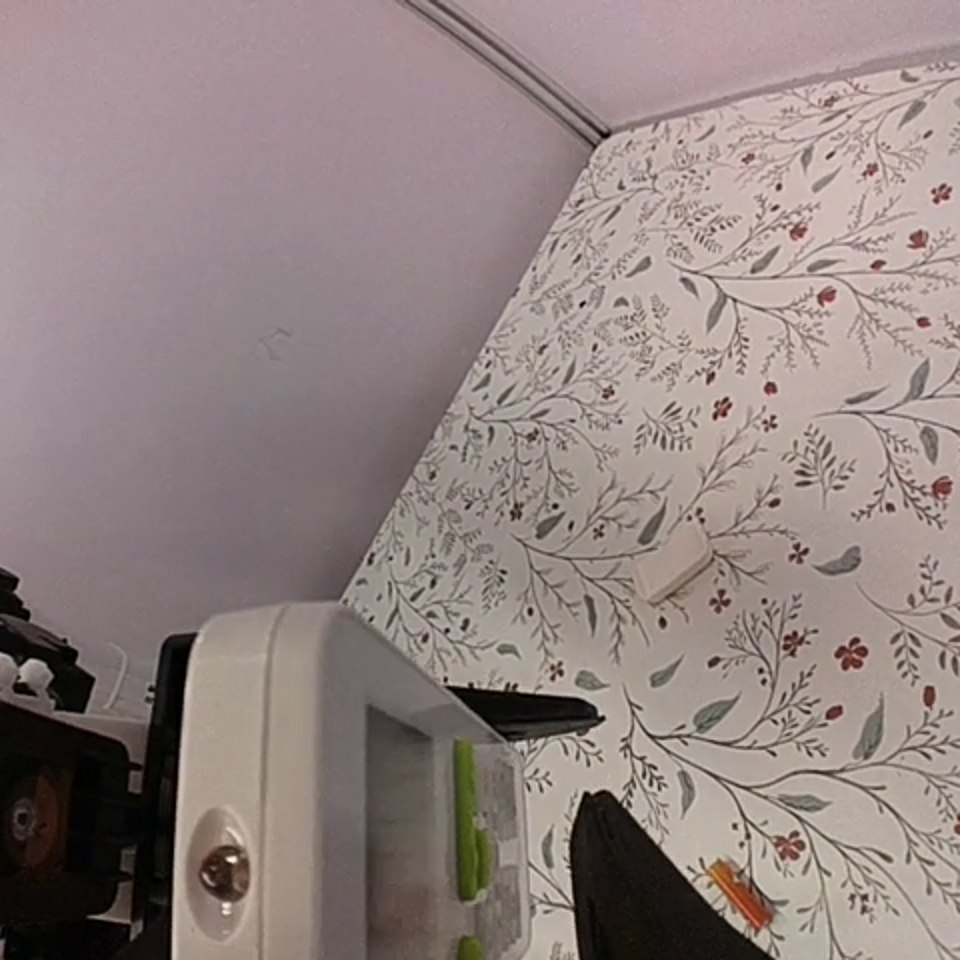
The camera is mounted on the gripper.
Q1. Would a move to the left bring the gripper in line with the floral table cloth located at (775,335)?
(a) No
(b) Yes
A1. (a)

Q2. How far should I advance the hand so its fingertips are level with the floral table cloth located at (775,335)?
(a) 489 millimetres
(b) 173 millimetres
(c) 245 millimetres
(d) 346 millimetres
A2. (d)

